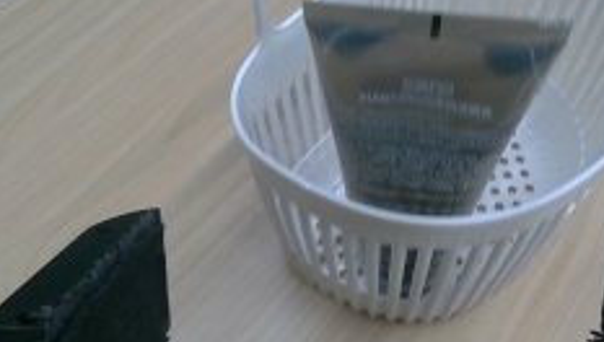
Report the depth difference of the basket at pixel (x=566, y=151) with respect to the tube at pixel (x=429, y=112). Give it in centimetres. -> 10.4 cm.
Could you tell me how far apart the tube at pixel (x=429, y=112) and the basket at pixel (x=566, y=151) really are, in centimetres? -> 13.7 cm.
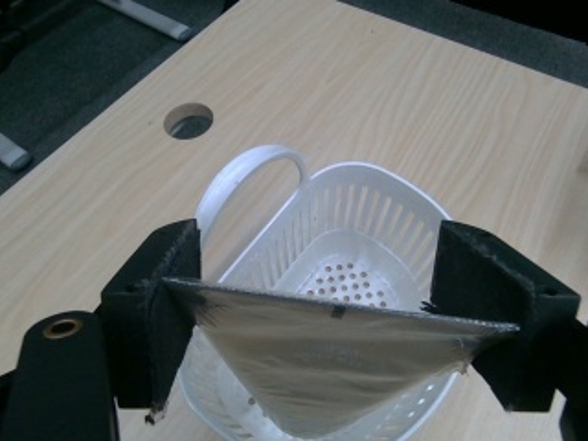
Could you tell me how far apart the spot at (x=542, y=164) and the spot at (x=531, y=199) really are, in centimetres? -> 4.2 cm.
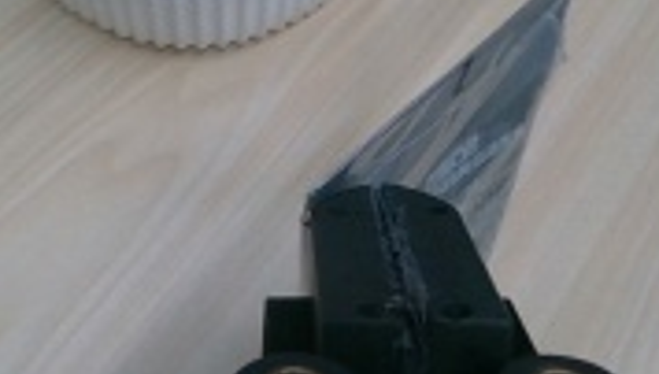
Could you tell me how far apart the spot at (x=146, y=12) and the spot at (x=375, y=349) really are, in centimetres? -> 21.7 cm.
